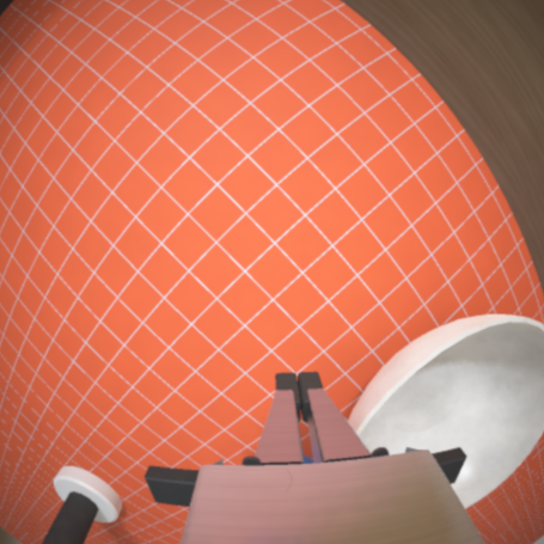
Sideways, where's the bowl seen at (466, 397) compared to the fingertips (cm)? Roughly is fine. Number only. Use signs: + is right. 17
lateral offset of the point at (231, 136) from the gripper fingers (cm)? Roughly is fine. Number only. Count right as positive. -4
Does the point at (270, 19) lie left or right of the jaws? left
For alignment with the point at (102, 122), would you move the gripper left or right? left
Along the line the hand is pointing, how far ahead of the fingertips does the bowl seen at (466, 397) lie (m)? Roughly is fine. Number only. 0.07
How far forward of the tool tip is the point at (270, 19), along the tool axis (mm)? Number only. 58
